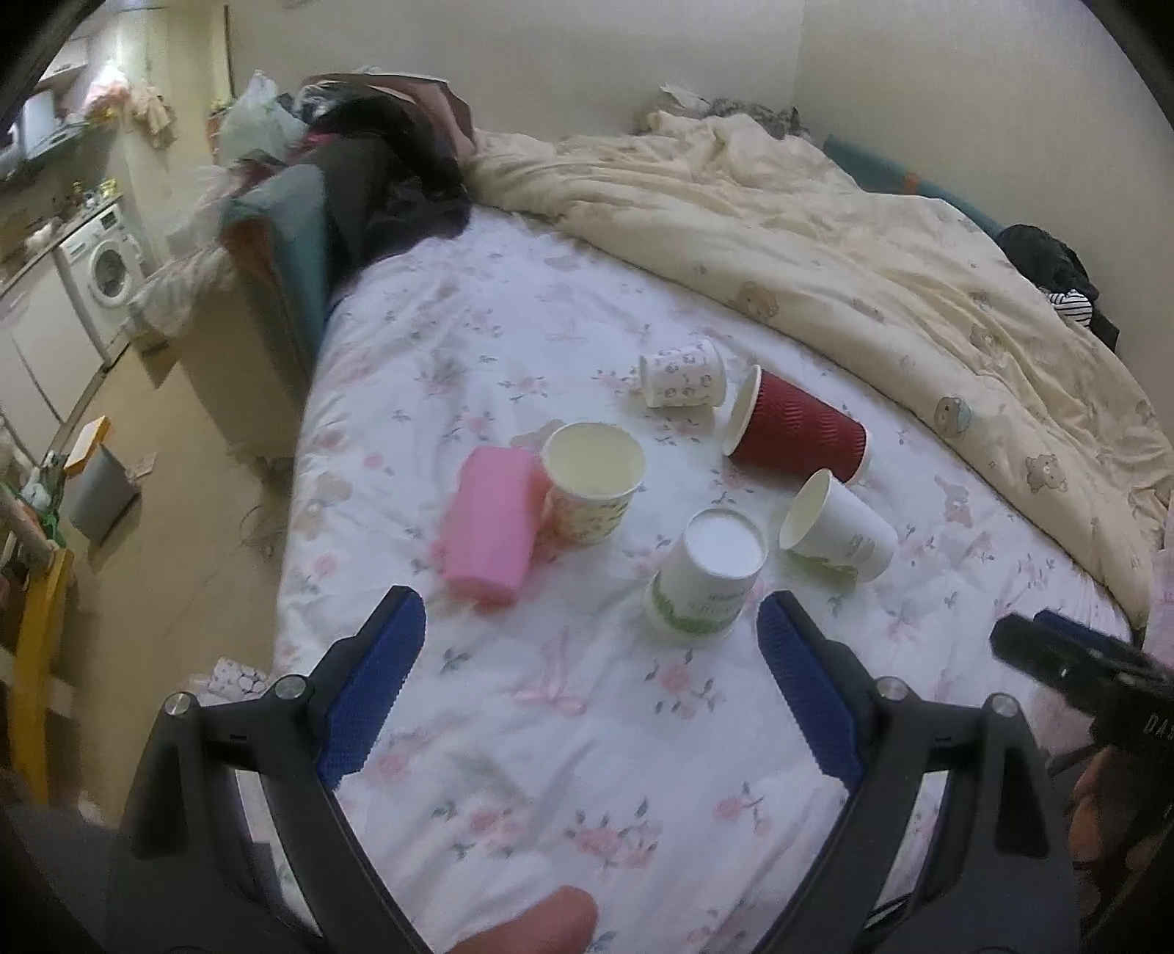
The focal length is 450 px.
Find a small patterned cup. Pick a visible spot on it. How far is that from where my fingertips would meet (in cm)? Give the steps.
Where the fingertips would meet: pixel (588, 588), depth: about 13.1 cm
Small patterned cup: pixel (683, 375), depth: about 40.5 cm
Forward = object depth - fingertip depth = 40.5 - 13.1 = 27.4 cm
Right of the fingertips: about 8.7 cm
Down from the fingertips: about -12.3 cm
Straight-line distance = sqrt(forward^2 + right^2 + down^2) = sqrt(27.4^2 + 8.7^2 + (-12.3)^2) = 31.3 cm
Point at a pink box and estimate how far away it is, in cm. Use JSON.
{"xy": [492, 529], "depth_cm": 27.9}
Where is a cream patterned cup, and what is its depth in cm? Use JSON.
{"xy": [591, 489], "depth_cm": 28.8}
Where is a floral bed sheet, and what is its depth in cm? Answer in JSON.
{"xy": [558, 705], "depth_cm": 25.3}
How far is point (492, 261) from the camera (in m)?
0.60
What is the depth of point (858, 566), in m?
0.29
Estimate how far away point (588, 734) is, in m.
0.24
